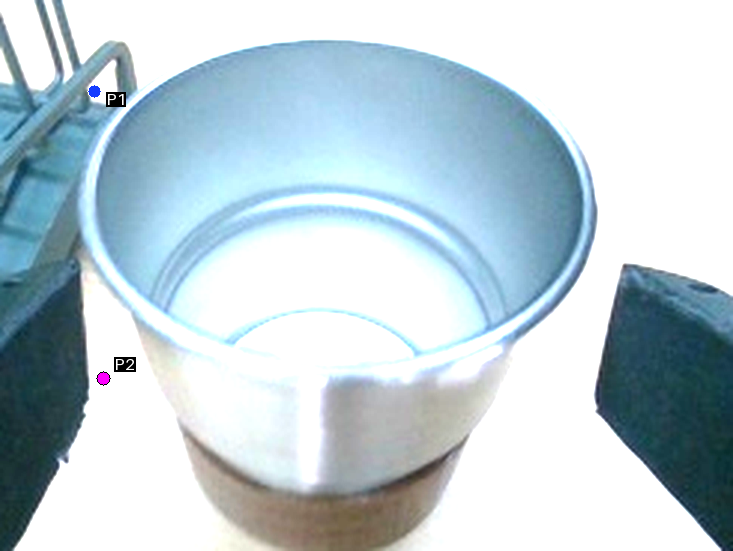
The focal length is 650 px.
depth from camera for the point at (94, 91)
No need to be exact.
25 cm
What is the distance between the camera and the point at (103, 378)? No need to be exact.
17 cm
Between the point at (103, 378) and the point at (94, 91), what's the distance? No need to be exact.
14 cm
